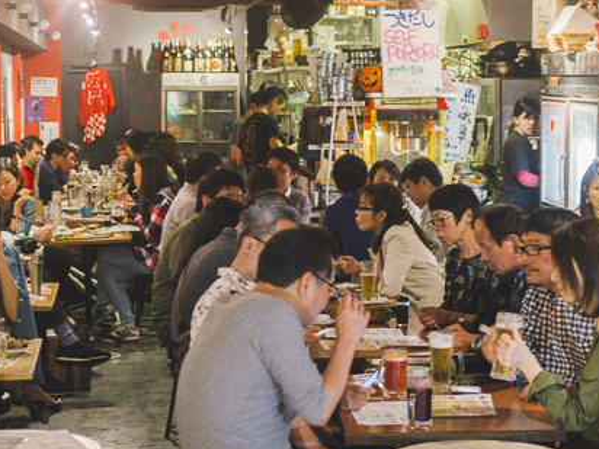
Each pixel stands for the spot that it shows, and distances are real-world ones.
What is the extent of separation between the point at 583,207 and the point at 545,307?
3155 millimetres

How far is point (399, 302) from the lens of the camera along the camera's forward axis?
492 cm

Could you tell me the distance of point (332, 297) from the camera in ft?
17.9

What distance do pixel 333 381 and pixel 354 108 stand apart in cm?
717

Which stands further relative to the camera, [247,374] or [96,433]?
[96,433]

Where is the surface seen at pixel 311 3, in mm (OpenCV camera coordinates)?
(174, -3103, 13298)

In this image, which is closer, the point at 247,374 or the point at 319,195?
the point at 247,374

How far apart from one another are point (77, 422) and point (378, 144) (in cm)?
494

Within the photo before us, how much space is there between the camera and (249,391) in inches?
108

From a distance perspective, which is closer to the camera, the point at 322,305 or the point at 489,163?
the point at 322,305

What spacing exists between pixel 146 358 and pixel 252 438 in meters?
5.38

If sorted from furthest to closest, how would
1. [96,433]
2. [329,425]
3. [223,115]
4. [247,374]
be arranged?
[223,115]
[96,433]
[329,425]
[247,374]

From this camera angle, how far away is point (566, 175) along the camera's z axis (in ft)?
31.6

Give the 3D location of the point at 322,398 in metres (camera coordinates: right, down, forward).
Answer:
(0.07, 0.50, 2.75)

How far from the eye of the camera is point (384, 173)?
766cm

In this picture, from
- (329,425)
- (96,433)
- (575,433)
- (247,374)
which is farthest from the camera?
(96,433)

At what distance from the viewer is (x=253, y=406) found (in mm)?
2749

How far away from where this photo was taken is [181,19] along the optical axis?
19.0 meters

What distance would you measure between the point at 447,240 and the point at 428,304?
1.85 feet

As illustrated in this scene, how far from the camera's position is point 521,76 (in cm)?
1129

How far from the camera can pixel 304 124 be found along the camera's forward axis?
10.3 meters

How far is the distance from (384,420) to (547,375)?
561 mm

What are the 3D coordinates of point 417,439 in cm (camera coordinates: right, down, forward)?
(38, 70, 308)
